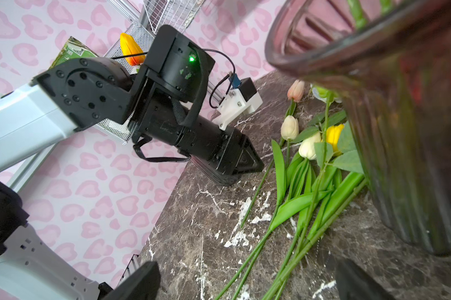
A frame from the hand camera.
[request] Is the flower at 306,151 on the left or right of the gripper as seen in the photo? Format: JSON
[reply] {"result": "right"}
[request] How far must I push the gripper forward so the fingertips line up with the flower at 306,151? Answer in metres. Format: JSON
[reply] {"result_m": 0.219}
